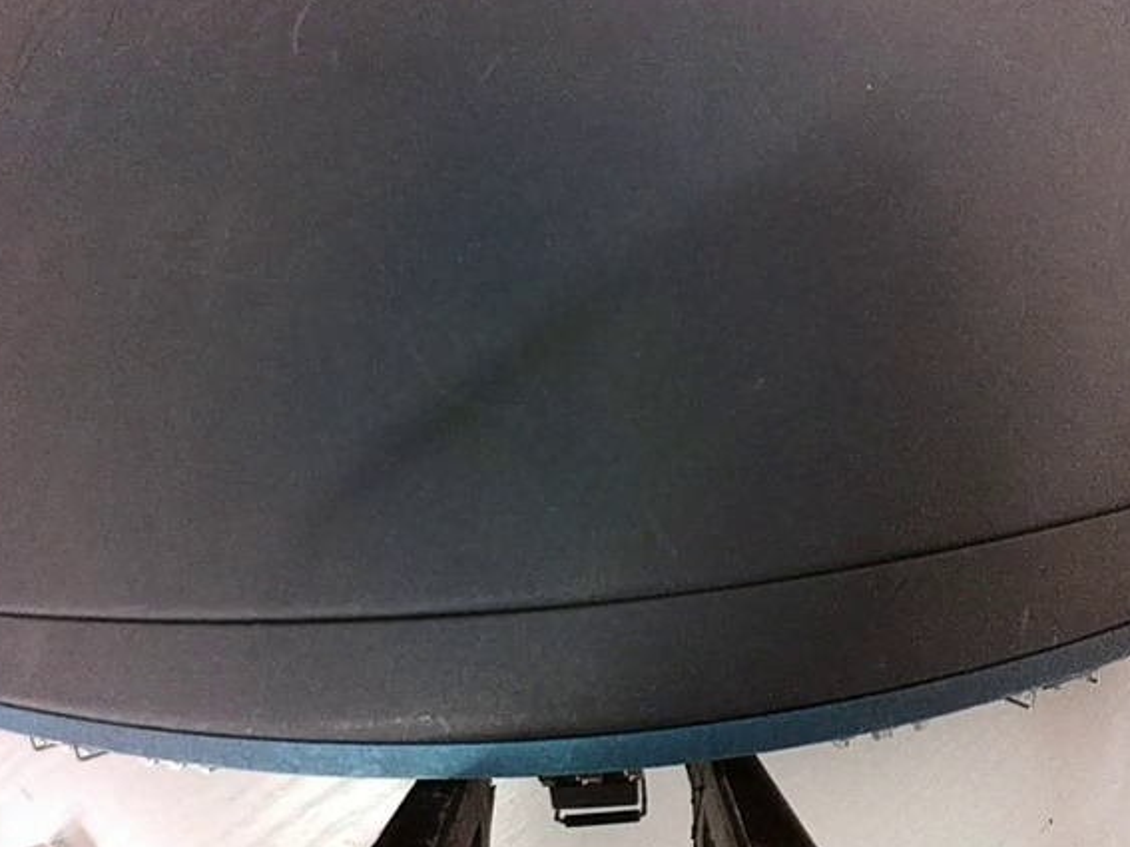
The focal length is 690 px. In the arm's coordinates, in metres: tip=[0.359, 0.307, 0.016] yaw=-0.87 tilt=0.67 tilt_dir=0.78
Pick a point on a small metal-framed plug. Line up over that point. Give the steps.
Small metal-framed plug: pixel (594, 798)
Where the gripper would land: (589, 757)
Error right in the picture: about 0.002 m
Error up in the picture: about -0.001 m
Picture right, in the arm's axes = (cos(yaw), sin(yaw)) = (cos(-0.87), sin(-0.87)) = (0.645, -0.764)
Picture up, in the arm's axes = (-sin(yaw), cos(yaw)) = (0.764, 0.645)
Move = error right * picture right + error up * picture up = 0.002 * (0.645, -0.764) + (-0.001) * (0.764, 0.645) = (0.001, -0.002) m
Goal = tip + move = (0.359, 0.307) + (0.001, -0.002) = (0.360, 0.305) m
Length of the move = sqrt(0.001^2 + (-0.002)^2) = 0.002 m
Already lined up (within 0.02 m)? 0.002 < 0.02, so yes
